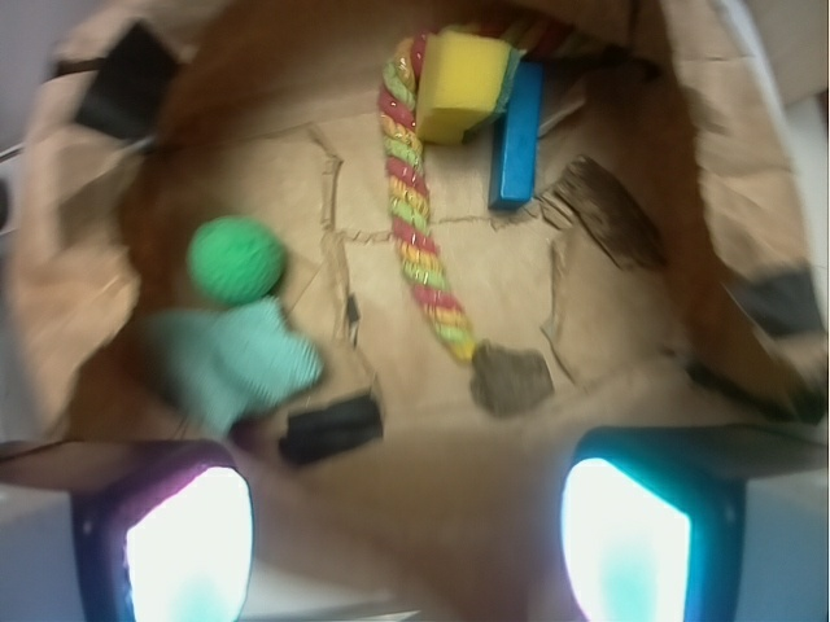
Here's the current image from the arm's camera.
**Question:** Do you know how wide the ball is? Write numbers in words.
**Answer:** Four centimetres.

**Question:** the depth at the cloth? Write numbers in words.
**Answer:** Nineteen centimetres.

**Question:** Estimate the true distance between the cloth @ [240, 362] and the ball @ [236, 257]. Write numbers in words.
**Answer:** Five centimetres.

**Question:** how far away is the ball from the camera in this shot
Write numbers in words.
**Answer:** Nineteen centimetres.

